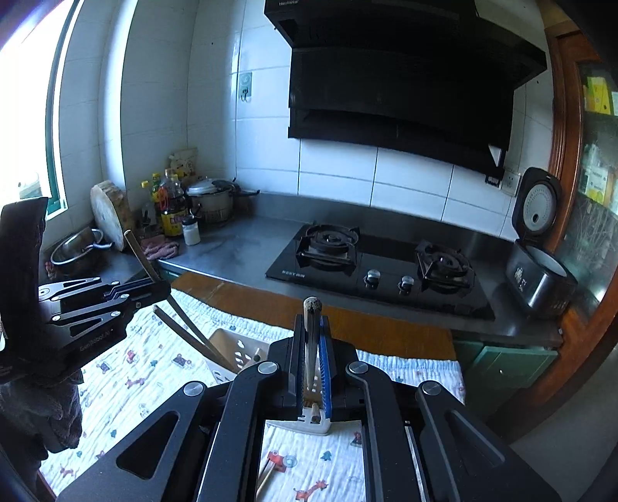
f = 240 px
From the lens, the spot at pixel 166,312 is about 52.0 cm away.
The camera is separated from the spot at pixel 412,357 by 45.1 cm.
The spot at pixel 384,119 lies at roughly 74.5 cm from the camera.
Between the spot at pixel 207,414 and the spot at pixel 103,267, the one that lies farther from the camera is the spot at pixel 103,267.
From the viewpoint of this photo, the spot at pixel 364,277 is 72.1 cm away.
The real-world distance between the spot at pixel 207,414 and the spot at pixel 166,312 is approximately 57.0 cm.
